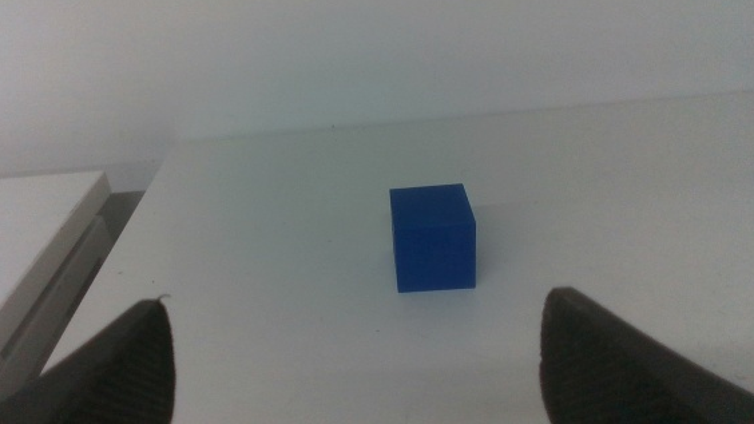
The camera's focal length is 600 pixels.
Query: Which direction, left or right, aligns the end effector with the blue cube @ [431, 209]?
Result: Right.
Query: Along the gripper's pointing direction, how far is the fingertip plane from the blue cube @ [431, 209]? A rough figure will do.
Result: Roughly 25 centimeters.
